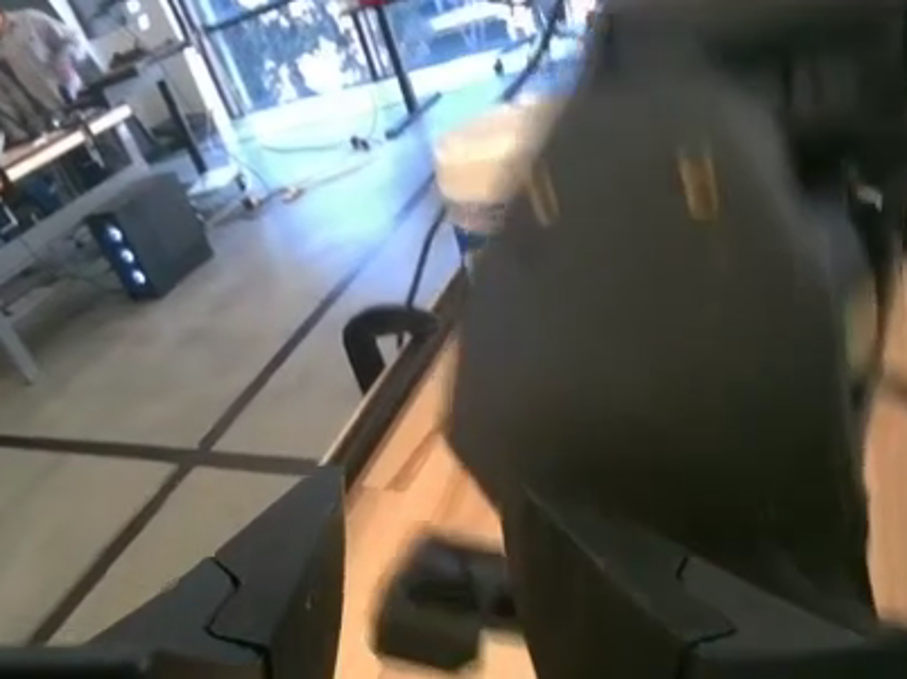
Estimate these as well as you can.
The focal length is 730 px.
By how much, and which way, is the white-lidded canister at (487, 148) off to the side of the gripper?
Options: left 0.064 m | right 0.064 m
right 0.064 m

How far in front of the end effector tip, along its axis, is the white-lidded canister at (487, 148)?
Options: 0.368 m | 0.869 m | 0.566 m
0.368 m

